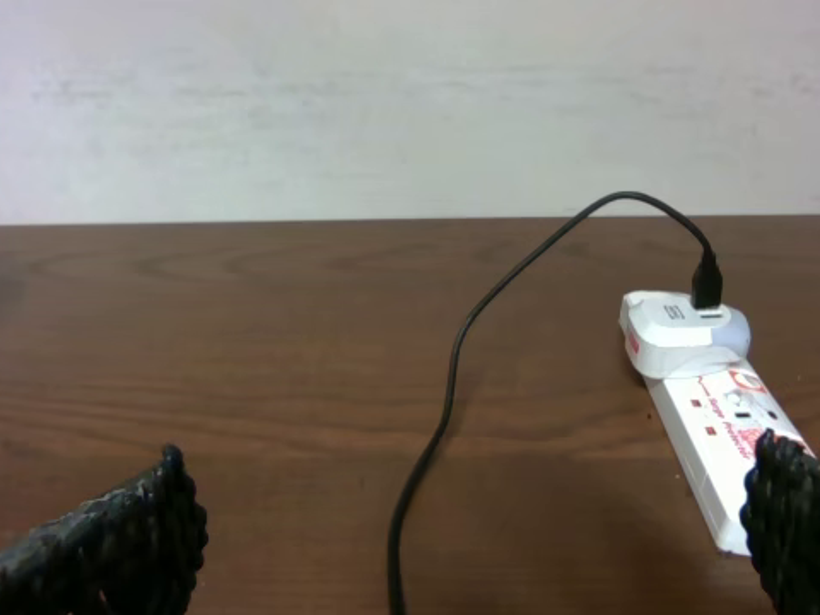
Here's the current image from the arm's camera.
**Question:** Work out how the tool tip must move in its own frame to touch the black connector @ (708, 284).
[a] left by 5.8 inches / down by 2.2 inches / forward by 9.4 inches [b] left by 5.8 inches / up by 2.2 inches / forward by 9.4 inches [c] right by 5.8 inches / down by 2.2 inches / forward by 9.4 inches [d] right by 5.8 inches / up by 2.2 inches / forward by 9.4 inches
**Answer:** [c]

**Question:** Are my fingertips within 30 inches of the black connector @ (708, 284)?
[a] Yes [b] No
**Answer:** [a]

